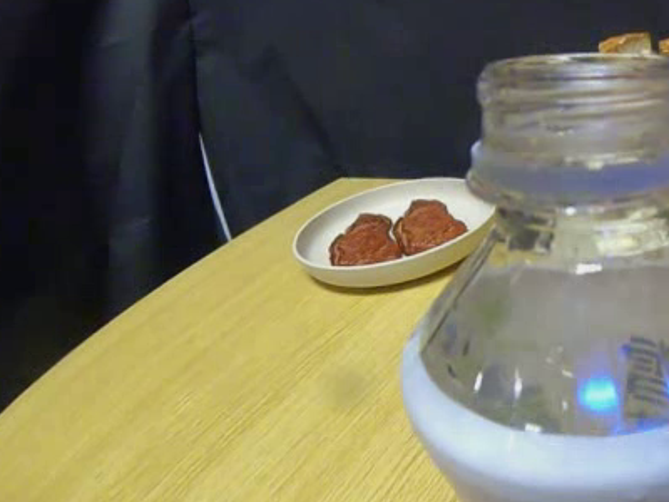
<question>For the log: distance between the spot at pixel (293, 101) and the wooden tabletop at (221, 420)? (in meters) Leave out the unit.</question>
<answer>0.641</answer>
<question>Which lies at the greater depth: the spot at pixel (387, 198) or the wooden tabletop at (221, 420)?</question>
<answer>spot at pixel (387, 198)</answer>
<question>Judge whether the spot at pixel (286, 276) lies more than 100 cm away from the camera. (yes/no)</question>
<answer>no</answer>
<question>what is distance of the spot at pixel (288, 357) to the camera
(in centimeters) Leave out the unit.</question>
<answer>37.3</answer>
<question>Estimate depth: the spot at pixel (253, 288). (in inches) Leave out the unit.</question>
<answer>19.7</answer>
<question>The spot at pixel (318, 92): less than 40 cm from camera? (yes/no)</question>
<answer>no</answer>
